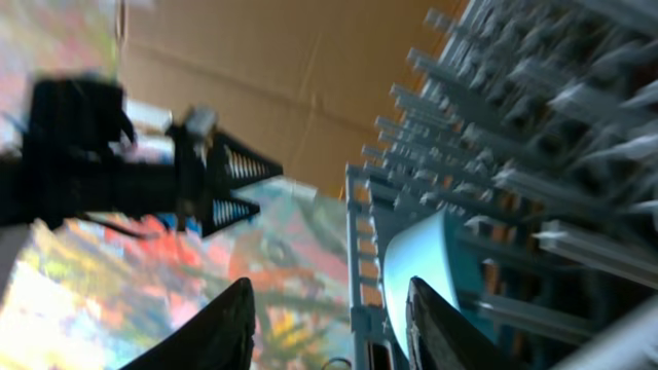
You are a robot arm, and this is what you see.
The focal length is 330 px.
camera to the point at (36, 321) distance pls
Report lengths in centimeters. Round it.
122 centimeters
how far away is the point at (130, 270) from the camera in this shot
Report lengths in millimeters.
1069 millimeters
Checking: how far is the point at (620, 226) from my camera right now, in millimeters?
198 millimeters
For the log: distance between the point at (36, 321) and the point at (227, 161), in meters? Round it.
1.42 meters
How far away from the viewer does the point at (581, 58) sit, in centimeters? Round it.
27 centimeters
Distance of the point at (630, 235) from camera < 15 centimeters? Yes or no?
no
